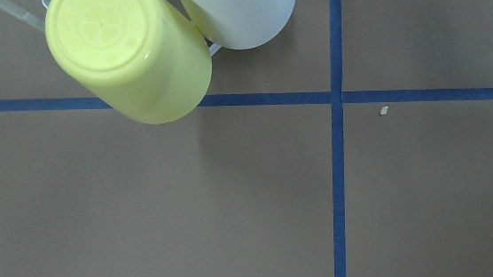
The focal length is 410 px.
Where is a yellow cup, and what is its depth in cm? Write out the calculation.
Pixel: (117, 37)
Edge pixels: (91, 91), (166, 1)
Size in the image = √((166 - 91)² + (91 - 1)²) = 117 px
Real size ≈ 5.8 cm
Distance from the camera = focal length · real size / size in the image = 410 · 5.8 / 117 = 20.3 cm
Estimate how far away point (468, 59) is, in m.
0.342
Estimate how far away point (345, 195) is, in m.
0.345
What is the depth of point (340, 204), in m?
0.345
